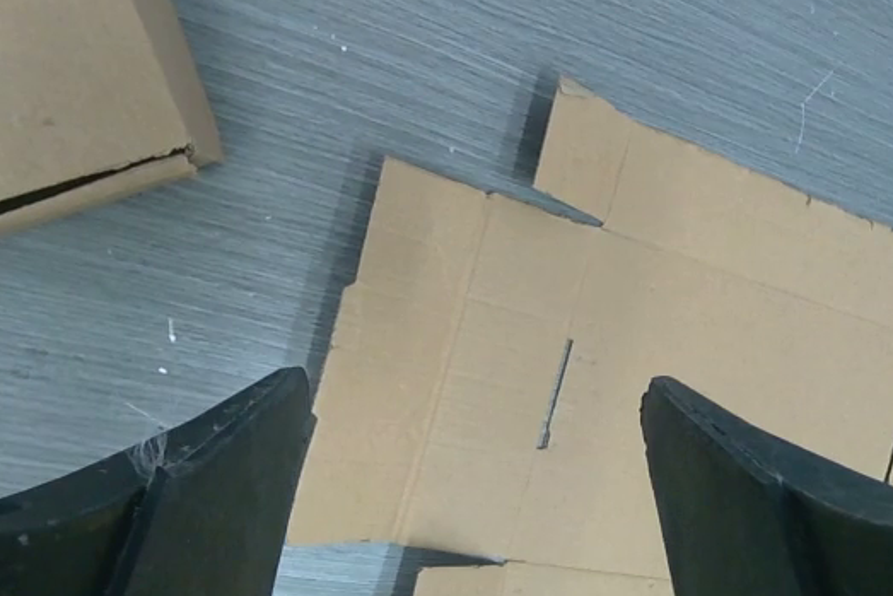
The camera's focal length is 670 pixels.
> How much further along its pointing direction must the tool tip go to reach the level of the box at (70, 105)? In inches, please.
4.0 in.
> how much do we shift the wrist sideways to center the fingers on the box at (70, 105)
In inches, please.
Left: 5.1 in.
